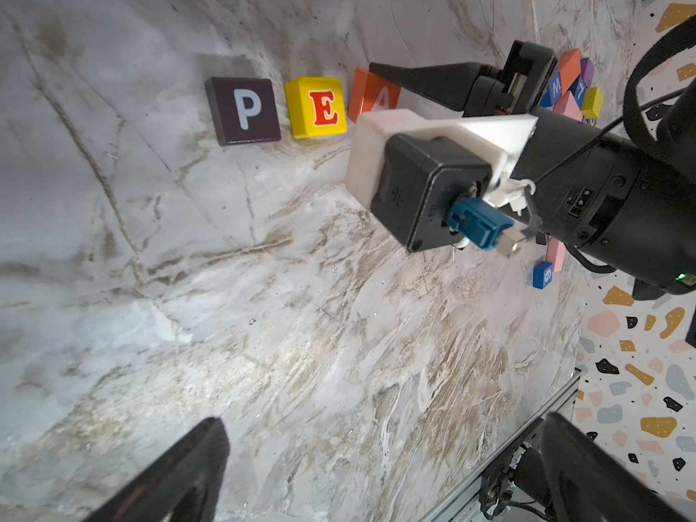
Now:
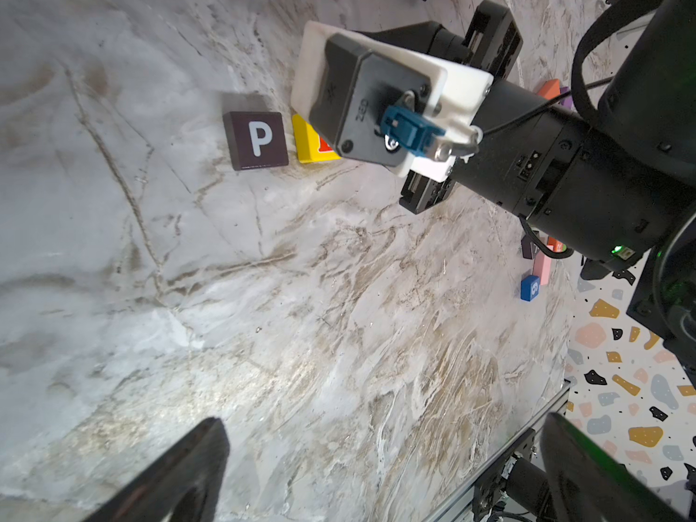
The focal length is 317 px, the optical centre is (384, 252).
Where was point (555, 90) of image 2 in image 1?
[575, 61]
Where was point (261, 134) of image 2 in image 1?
[249, 104]
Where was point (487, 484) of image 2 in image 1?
[495, 474]
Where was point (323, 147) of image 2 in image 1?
[320, 120]
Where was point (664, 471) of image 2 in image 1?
[676, 462]
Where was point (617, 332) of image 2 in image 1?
[632, 320]
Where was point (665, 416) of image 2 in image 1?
[680, 407]
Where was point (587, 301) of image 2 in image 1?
[601, 288]
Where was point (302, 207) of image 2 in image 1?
[298, 188]
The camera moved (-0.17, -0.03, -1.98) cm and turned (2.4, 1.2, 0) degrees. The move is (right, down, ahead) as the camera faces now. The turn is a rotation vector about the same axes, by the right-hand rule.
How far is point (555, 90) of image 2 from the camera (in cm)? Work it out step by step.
Match in image 1: (575, 61)
Lens distortion: small, but non-square pixels can throw off triangulation
Estimated depth ≈ 43.1 cm
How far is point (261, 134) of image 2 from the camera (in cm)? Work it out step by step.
Match in image 1: (249, 104)
Lens distortion: small, but non-square pixels can throw off triangulation
Estimated depth ≈ 18.4 cm
